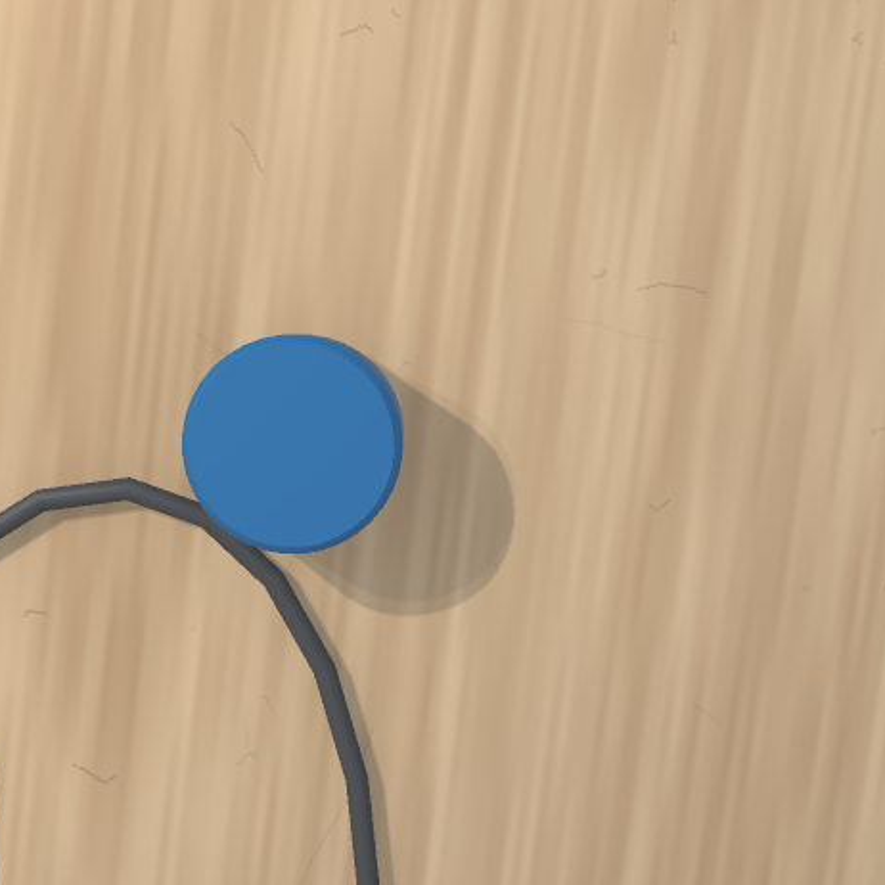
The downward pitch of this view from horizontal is 85°.
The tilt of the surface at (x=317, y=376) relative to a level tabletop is 0°.
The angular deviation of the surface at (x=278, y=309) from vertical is 90°.
